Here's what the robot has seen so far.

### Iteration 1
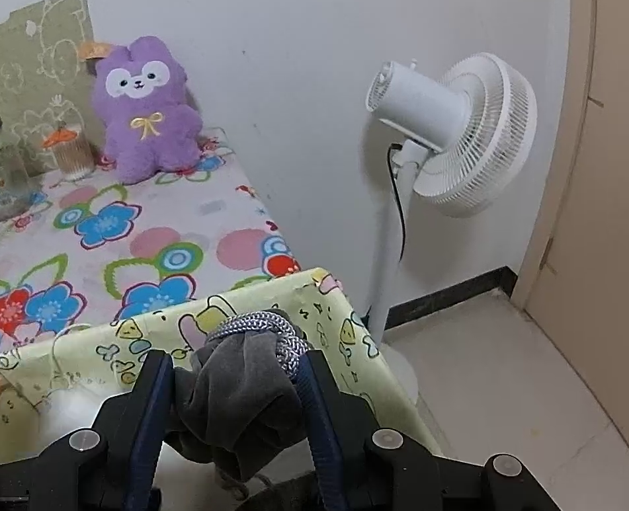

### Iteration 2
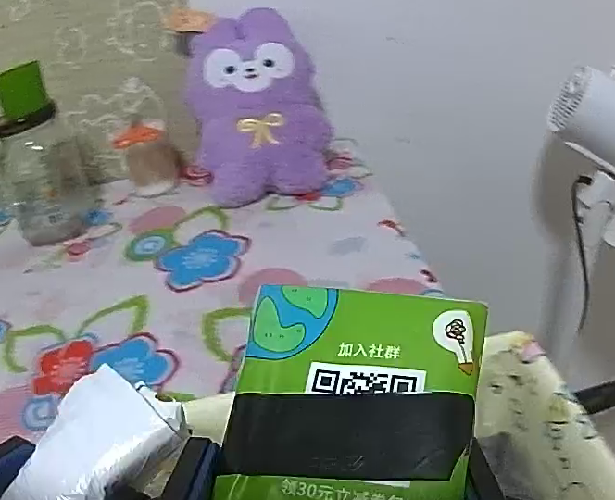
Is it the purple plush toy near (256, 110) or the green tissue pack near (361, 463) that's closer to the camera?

The green tissue pack

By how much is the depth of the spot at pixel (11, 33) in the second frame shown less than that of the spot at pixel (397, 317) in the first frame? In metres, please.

0.646m

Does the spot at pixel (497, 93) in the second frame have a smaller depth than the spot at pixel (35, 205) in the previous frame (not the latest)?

Nope

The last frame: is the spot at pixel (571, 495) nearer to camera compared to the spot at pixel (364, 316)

Nope

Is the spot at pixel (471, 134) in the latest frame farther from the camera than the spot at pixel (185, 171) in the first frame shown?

Yep

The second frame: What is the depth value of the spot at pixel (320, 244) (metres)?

0.497m

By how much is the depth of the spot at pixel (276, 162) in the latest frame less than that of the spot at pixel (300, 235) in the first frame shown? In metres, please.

0.306m

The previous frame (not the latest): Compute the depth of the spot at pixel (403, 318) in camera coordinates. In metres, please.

1.247m

